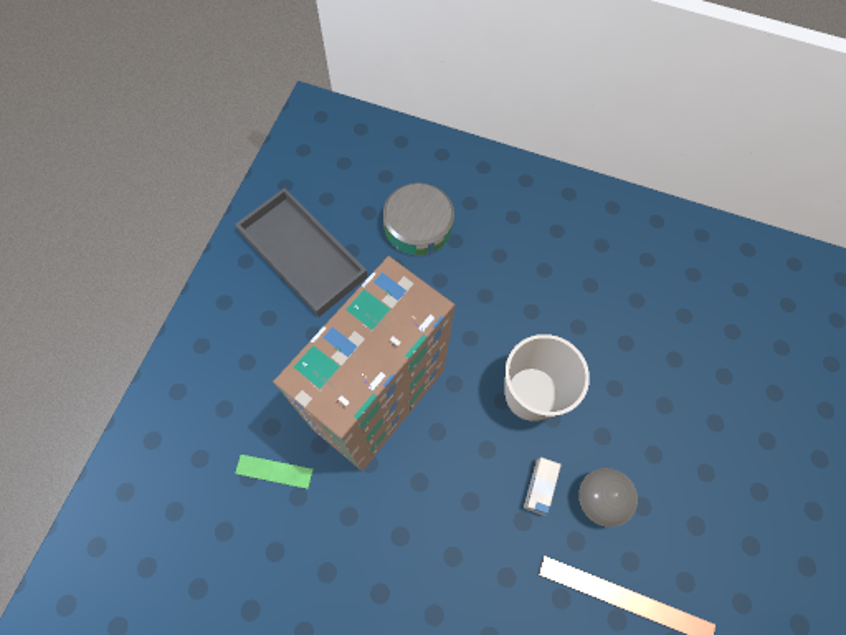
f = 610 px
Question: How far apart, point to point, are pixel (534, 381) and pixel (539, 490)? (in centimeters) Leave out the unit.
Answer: 12

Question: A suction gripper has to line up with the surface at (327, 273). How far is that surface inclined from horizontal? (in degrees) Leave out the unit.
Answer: 0

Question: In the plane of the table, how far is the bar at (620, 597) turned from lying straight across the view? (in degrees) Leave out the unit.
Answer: 21

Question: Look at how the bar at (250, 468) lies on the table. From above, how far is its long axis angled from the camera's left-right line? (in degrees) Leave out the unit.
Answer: 11

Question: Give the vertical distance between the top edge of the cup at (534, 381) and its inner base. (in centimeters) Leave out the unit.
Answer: 8

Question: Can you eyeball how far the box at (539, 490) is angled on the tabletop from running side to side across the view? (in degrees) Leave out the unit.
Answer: 71

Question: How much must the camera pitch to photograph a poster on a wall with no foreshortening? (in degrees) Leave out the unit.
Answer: 69

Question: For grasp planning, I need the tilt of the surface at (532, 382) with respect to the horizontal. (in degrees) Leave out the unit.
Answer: 0

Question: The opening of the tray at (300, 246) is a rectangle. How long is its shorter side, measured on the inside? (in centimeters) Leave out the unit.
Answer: 7

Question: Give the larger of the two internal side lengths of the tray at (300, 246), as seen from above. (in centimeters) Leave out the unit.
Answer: 14

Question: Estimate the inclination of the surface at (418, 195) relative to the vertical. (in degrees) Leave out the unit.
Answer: 90

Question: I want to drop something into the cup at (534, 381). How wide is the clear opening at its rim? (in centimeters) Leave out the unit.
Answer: 8

